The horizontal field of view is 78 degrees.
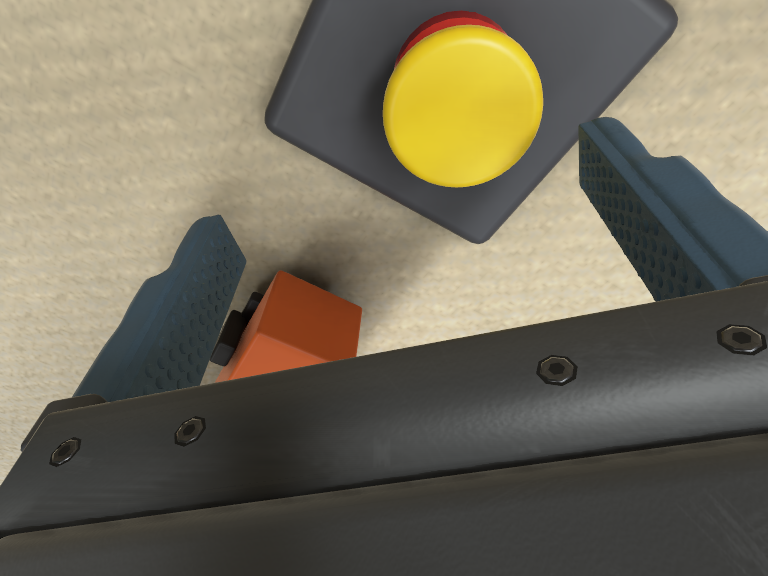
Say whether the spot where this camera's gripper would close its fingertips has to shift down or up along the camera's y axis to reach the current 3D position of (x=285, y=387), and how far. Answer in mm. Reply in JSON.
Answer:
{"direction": "down", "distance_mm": 42}

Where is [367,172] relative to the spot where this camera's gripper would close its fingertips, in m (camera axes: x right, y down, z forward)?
(-0.011, -0.023, 0.061)

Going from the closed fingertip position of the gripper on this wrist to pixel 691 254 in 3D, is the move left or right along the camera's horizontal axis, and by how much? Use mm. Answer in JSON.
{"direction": "right", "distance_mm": 51}

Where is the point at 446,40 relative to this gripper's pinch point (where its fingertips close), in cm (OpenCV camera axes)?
(1.5, -4.5, -1.0)

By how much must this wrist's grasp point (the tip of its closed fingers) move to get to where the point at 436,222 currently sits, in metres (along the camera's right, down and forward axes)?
(0.022, -0.004, 0.079)

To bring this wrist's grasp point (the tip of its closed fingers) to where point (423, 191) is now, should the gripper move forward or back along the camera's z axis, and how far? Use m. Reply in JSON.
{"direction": "forward", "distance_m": 0.066}

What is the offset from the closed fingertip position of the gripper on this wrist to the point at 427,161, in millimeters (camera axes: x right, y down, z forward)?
(11, -16, 14)

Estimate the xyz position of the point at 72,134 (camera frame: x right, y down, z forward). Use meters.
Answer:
(-0.143, -0.070, 0.219)

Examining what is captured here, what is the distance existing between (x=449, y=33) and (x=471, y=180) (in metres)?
0.048

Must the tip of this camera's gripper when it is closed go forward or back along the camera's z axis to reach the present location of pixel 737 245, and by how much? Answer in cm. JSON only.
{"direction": "back", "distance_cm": 6.7}

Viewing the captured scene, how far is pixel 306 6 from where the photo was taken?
0.181m

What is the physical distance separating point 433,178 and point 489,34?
1.87 inches

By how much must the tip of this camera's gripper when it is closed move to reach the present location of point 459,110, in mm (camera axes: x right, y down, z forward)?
(21, -29, 3)

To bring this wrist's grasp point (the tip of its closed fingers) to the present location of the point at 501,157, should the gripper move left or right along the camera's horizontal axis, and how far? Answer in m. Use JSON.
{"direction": "right", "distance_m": 0.036}

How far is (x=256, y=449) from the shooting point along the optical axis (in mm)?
62

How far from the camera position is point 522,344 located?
63mm

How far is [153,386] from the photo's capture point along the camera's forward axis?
0.107 metres

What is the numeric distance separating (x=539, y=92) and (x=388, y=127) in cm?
4.8

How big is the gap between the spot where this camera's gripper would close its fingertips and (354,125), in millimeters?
64

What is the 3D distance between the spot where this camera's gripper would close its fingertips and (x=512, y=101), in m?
0.048
